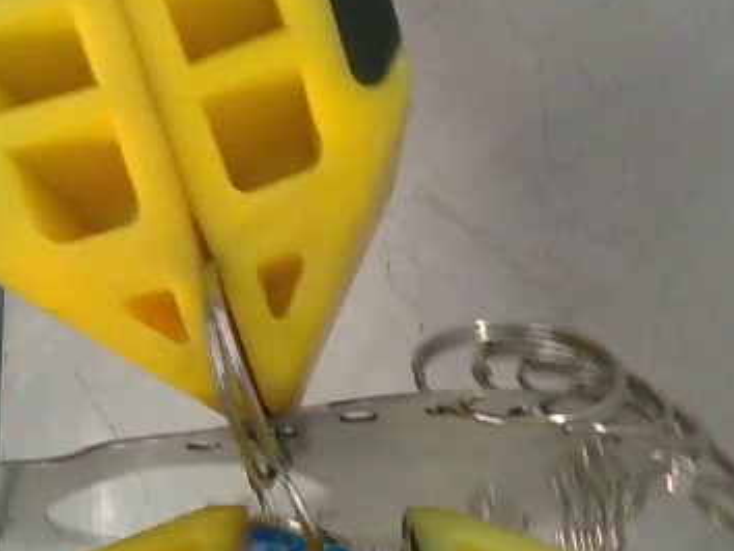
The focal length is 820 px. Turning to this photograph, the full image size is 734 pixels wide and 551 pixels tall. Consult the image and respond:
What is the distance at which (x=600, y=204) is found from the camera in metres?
0.301

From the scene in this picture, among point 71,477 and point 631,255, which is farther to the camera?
point 631,255

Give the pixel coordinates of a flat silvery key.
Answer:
(461, 444)

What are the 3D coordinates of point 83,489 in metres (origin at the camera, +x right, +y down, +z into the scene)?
(-0.093, 0.070, 0.264)

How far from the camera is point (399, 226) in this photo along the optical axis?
30.6 cm

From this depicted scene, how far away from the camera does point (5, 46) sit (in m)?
0.075

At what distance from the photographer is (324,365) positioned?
28.1 cm

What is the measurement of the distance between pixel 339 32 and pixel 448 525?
2.01 inches

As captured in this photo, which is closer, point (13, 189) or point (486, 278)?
point (13, 189)

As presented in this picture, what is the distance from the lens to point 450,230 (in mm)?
302

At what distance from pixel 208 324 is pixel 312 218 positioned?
1.5cm

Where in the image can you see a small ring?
(260, 440)

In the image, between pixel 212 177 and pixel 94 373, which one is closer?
pixel 212 177

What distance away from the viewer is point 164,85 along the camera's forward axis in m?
0.076

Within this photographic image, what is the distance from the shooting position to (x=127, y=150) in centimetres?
7.6

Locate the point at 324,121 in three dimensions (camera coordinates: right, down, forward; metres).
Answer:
(-0.004, -0.015, 0.079)

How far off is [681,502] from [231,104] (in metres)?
0.213

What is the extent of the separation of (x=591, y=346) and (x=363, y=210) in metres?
0.198

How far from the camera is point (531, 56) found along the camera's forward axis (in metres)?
0.342

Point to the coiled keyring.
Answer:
(523, 361)
